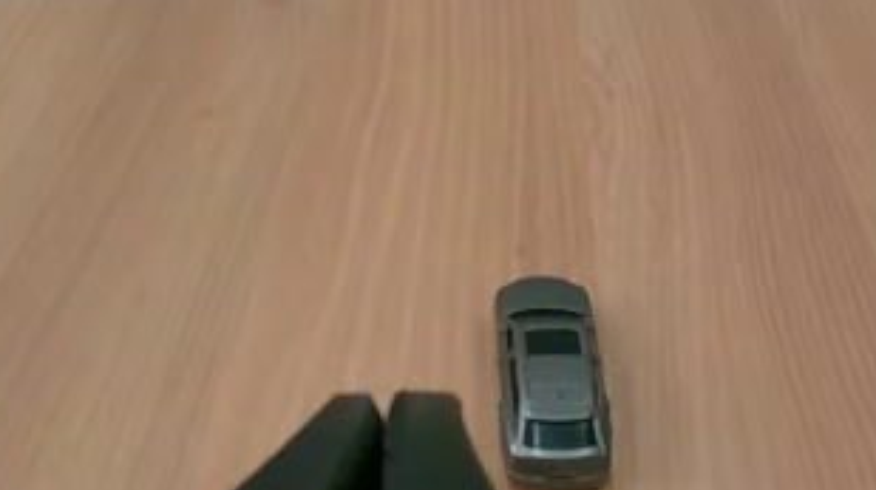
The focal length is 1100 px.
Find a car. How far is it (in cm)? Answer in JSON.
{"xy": [554, 397], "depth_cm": 26.2}
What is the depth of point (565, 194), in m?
0.359
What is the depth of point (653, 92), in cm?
40.8
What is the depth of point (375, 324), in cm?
31.2
